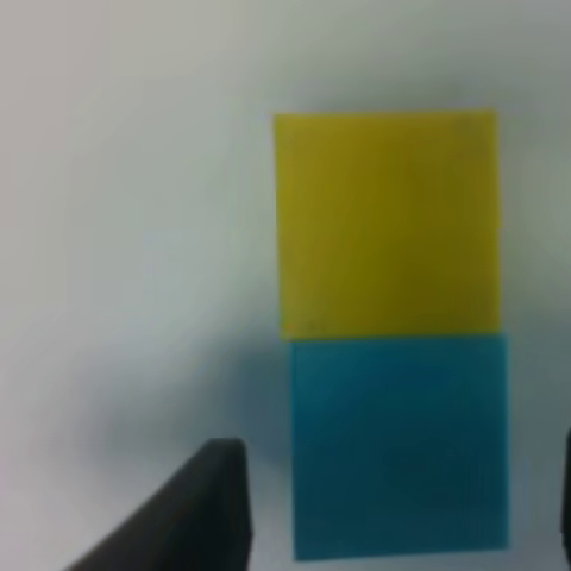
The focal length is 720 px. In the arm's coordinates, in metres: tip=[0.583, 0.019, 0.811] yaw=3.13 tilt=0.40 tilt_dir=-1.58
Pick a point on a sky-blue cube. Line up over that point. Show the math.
Sky-blue cube: at (400, 443)
Where the gripper would land: (386, 458)
Offset right in the image ~ 0.003 m
Offset up in the image ~ 0.003 m
Image right, in the arm's axes = (cos(yaw), sin(yaw)) = (cos(3.13), sin(3.13)) = (-1.000, 0.012)
Image up, in the arm's axes = (-sin(yaw), cos(yaw)) = (-0.012, -1.000)
Move = offset right * image right + offset up * image up = 0.003 * (-1.000, 0.012) + 0.003 * (-0.012, -1.000) = (-0.003, -0.003) m
New position = tip + move = (0.583, 0.019) + (-0.003, -0.003) = (0.580, 0.016) m
Length of the move = sqrt((-0.003)**2 + (-0.003)**2) = 0.004 m
Lined up before the move (within 0.02 m)? 0.004 < 0.02, so yes
